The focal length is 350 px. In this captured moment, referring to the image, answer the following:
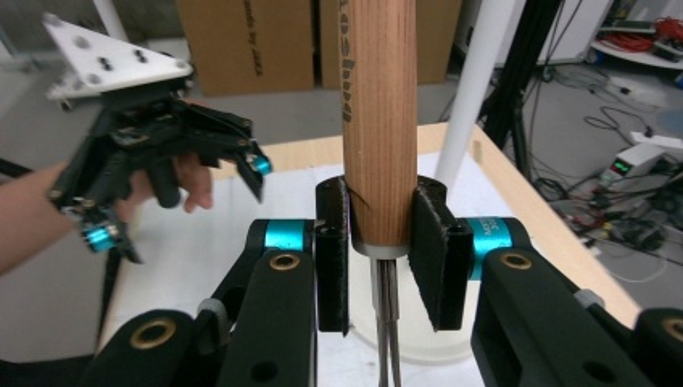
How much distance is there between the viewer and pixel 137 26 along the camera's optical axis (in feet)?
7.705

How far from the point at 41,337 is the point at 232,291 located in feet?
4.612

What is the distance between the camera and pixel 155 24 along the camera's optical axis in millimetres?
2363

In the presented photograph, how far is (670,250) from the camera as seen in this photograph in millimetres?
1259

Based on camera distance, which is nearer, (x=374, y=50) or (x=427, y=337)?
(x=374, y=50)

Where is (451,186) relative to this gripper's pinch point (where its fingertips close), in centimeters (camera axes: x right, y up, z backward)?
(8.9, 1.2, -19.6)

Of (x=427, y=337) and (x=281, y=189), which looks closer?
(x=427, y=337)

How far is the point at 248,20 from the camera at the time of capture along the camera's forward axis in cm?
170.5

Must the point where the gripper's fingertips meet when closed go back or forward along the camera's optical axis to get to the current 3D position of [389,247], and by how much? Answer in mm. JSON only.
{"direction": "back", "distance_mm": 19}

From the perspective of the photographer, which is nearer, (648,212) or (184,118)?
(184,118)

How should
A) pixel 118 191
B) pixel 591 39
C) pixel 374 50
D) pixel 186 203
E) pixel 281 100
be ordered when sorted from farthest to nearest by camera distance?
1. pixel 591 39
2. pixel 281 100
3. pixel 186 203
4. pixel 118 191
5. pixel 374 50

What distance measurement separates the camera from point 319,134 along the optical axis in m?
1.711

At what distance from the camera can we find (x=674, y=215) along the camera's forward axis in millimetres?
1319

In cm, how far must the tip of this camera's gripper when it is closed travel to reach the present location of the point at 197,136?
21.7

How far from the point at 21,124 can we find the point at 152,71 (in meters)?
2.145

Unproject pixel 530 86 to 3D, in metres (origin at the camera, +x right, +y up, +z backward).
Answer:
(1.180, 0.664, -2.167)

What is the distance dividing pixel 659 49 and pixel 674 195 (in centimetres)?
142.7

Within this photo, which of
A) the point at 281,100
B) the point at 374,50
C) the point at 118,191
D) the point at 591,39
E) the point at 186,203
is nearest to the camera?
the point at 374,50

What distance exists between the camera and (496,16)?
20.8 centimetres

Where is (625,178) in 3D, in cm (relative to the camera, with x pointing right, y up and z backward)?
(112.9, 5.9, -137.8)

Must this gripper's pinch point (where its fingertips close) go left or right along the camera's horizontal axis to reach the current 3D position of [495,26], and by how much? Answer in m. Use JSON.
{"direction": "right", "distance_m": 0.085}

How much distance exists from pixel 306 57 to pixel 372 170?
195.0 cm

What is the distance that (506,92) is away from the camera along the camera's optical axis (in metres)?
1.367

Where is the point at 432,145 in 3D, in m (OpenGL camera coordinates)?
(0.159, 0.082, -0.610)

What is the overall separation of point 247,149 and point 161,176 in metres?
0.094

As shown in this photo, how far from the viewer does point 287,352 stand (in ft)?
0.149

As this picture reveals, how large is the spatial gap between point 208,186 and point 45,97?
230.2cm
